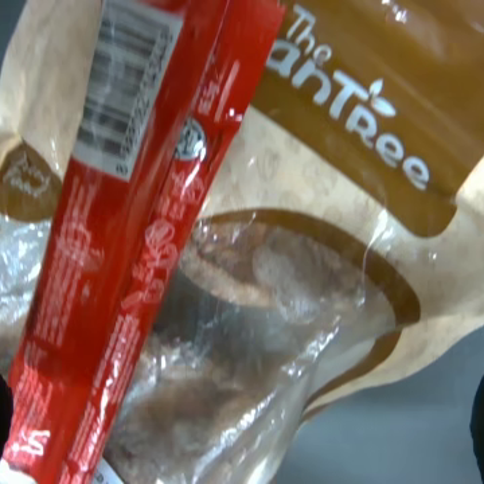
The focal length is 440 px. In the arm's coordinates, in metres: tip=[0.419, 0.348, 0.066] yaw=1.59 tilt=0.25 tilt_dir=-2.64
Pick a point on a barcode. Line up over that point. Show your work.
Barcode: at (140, 31)
Spot straight below the gripper: (244, 341)
Gap right in the image ~ -0.022 m
Gap up in the image ~ 0.077 m
Image right, in the arm's axes = (cos(yaw), sin(yaw)) = (cos(1.59), sin(1.59)) = (-0.019, 1.000)
Image up, in the arm's axes = (-sin(yaw), cos(yaw)) = (-1.000, -0.019)
Move = gap right * image right + gap up * image up = -0.022 * (-0.019, 1.000) + 0.077 * (-1.000, -0.019) = (-0.077, -0.023) m
New position = tip + move = (0.419, 0.348) + (-0.077, -0.023) = (0.342, 0.325) m
Length of the move = sqrt((-0.077)**2 + (-0.023)**2) = 0.080 m
Lined up already (within 0.02 m)? 0.080 >= 0.02, so no
